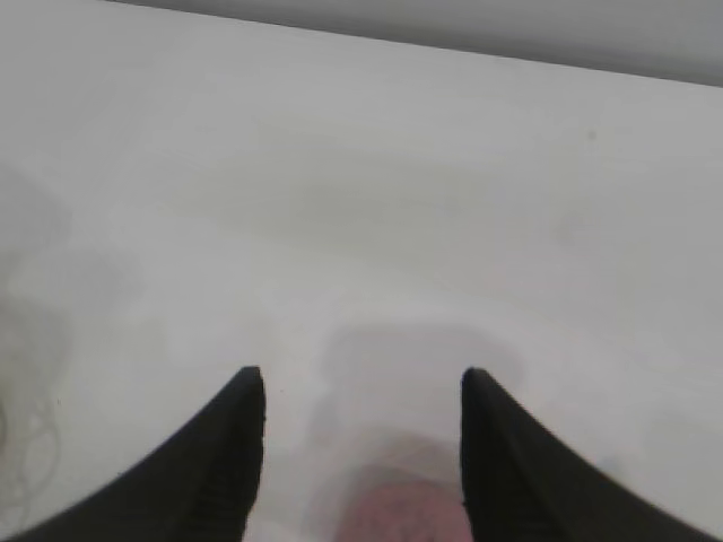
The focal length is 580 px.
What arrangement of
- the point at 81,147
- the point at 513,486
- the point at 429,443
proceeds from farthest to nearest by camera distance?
the point at 81,147, the point at 429,443, the point at 513,486

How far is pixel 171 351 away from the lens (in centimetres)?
29.0

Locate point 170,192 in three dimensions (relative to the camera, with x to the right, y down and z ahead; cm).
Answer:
(-10.6, -3.6, 31.7)

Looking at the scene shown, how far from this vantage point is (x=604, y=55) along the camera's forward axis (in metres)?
0.343

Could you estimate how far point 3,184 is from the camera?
1.092 ft

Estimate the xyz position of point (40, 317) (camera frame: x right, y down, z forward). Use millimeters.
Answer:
(-168, 31, 303)

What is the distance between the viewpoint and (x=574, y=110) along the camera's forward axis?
0.307m

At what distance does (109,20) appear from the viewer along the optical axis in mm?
365

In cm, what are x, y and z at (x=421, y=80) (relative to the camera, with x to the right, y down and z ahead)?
(3.2, -9.9, 32.4)

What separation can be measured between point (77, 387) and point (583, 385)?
24.3 centimetres

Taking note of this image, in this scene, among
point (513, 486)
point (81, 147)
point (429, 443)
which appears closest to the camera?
point (513, 486)

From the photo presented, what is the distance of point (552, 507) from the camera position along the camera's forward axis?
0.073m

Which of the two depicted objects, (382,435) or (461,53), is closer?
(382,435)

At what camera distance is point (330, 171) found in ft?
1.016

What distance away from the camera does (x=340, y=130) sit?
1.039 ft

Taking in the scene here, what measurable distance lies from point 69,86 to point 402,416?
27.4cm

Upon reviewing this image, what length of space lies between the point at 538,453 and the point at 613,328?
203 millimetres

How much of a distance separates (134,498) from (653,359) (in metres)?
0.249

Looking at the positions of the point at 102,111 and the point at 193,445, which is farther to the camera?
the point at 102,111

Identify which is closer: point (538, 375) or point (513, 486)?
point (513, 486)

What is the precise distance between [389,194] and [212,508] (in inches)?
9.12

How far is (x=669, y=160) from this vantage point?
29.2 centimetres

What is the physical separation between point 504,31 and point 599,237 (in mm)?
148
